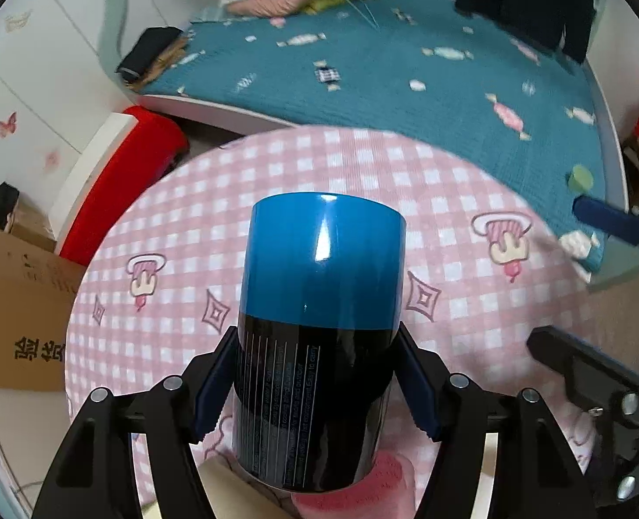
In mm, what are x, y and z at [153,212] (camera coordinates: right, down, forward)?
(-160, -46, 222)

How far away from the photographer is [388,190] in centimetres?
18.7

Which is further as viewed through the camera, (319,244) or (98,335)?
(98,335)

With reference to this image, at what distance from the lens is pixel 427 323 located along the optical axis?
0.16 m

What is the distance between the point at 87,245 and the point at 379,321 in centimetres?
123.7

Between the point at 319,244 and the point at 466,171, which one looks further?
the point at 466,171

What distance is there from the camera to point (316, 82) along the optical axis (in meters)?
0.61

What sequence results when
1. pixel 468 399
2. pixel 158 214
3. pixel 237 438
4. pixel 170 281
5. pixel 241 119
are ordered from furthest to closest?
pixel 241 119
pixel 158 214
pixel 170 281
pixel 237 438
pixel 468 399

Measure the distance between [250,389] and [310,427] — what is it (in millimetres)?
26

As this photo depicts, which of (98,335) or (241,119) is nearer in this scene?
(98,335)

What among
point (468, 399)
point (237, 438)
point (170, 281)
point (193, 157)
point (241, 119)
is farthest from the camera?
point (193, 157)

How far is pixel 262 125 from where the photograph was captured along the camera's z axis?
0.68 m

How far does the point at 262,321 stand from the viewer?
0.299 ft

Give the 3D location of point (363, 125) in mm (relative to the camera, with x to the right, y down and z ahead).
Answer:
(98, -298, 544)

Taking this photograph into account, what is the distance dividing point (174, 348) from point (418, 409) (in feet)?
0.60

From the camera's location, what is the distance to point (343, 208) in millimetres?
89

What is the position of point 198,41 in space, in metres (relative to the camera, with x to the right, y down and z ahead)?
(-0.570, -1.035, 0.866)

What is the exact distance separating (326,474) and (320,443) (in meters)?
0.02

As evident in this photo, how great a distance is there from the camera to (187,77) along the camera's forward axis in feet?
2.49

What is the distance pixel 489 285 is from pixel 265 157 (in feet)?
0.66

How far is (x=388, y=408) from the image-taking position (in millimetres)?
147

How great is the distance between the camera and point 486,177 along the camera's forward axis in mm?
176

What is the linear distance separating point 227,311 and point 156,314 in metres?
0.07
